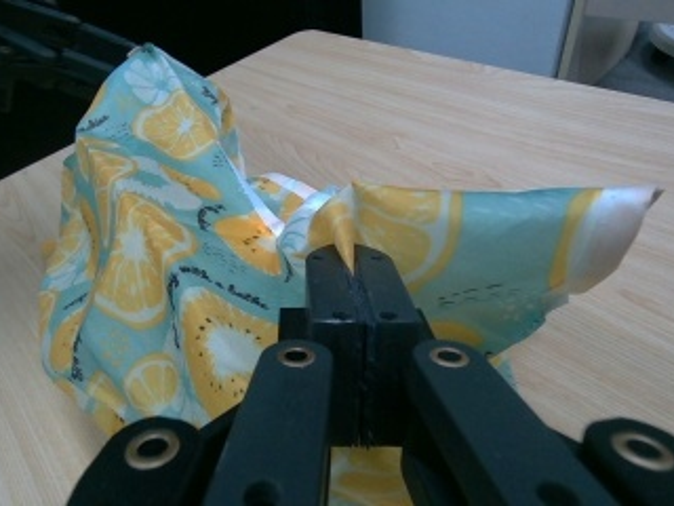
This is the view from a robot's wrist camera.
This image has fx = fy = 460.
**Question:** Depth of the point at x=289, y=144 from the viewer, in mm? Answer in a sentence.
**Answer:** The camera sees the point at x=289, y=144 at a depth of 448 millimeters.

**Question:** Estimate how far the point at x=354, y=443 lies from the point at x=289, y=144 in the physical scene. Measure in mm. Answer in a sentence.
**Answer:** The real-world distance between the point at x=289, y=144 and the point at x=354, y=443 is approximately 394 millimeters.

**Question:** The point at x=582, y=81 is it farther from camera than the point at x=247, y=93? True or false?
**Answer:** True

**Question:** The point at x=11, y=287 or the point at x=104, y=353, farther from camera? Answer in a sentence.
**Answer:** Between the point at x=11, y=287 and the point at x=104, y=353, the more distant from the lens is the point at x=11, y=287.

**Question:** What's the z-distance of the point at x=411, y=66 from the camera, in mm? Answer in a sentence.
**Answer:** From the viewpoint of this photo, the point at x=411, y=66 is 540 millimeters away.

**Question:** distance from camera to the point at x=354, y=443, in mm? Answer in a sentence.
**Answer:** Along the camera's viewing axis, the point at x=354, y=443 is 84 millimeters out.

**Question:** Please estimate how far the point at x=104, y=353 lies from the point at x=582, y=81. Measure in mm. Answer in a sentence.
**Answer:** The segment joining the point at x=104, y=353 and the point at x=582, y=81 has a length of 1669 millimeters.

